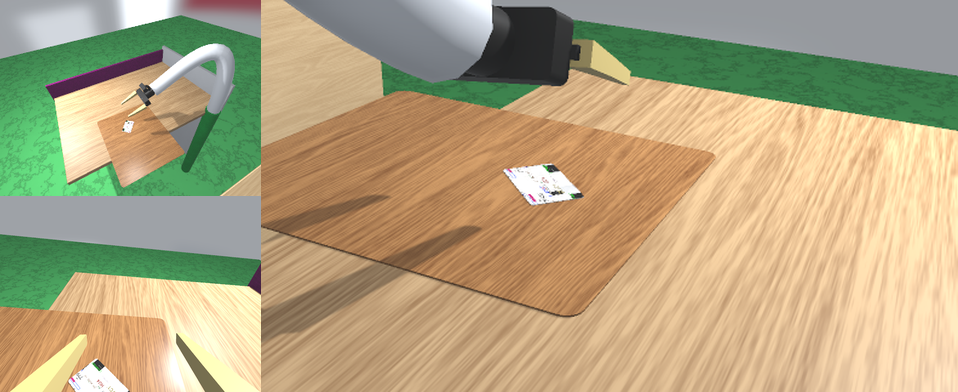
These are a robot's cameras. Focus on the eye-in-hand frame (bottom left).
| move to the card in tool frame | 5.3 cm left, 9.5 cm down, 5.7 cm forward |
